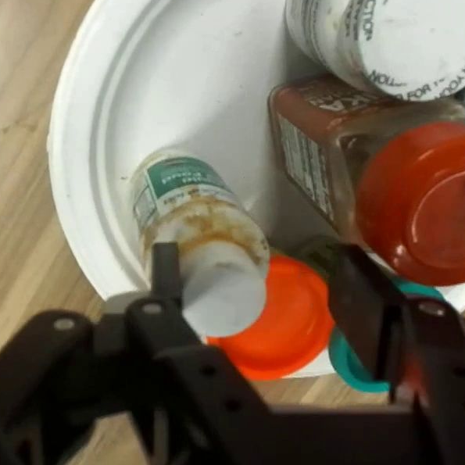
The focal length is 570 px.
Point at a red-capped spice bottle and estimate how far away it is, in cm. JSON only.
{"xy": [420, 186], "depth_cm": 14.6}
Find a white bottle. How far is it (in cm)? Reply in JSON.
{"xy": [187, 209], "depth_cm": 18.4}
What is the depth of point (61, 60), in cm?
23.4
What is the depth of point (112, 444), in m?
0.31
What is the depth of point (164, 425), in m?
0.10
